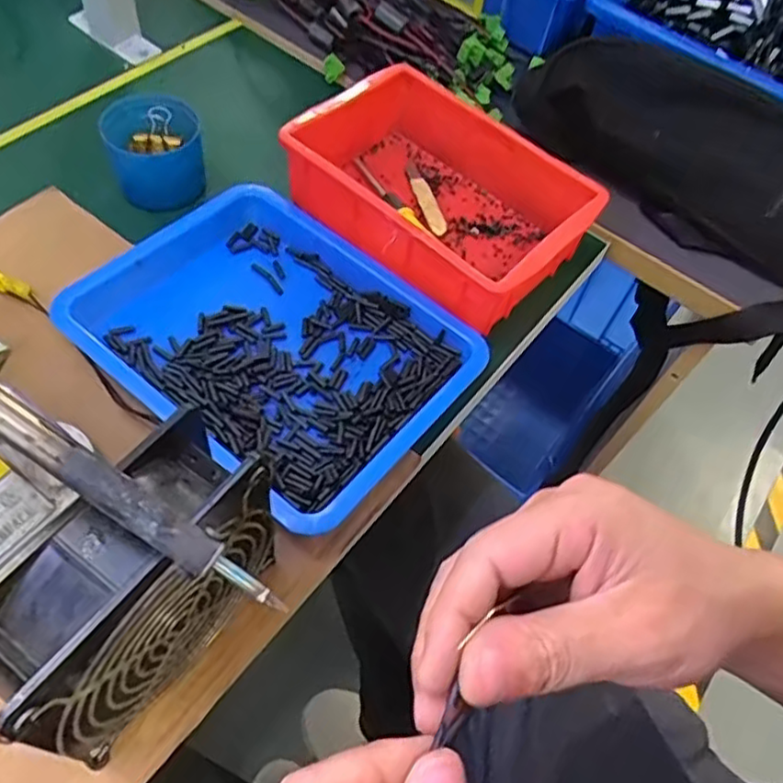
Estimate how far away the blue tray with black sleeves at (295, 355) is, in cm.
41.8
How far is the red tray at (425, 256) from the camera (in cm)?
48.8
